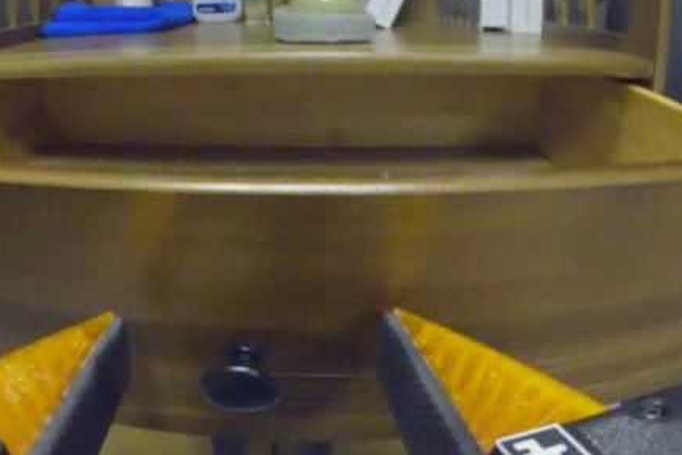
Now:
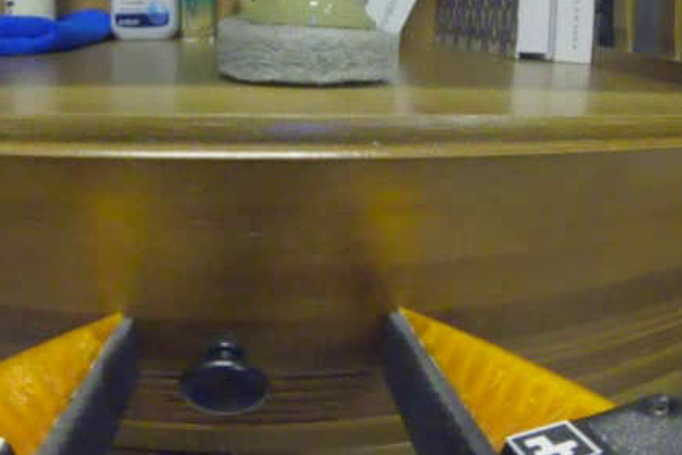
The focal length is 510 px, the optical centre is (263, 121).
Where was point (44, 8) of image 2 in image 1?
[145, 0]
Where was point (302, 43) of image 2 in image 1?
[320, 21]
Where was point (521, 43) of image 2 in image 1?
[485, 21]
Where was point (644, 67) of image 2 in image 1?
[572, 33]
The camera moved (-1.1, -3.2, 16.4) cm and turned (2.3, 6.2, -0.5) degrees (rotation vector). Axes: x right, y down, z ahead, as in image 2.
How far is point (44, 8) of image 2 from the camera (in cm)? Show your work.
In image 1: (145, 0)
Lens distortion: too large to triangulate
Depth by eye ≈ 39.2 cm
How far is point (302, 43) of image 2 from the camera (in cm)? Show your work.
In image 1: (320, 21)
Lens distortion: too large to triangulate
Depth by eye ≈ 17.6 cm
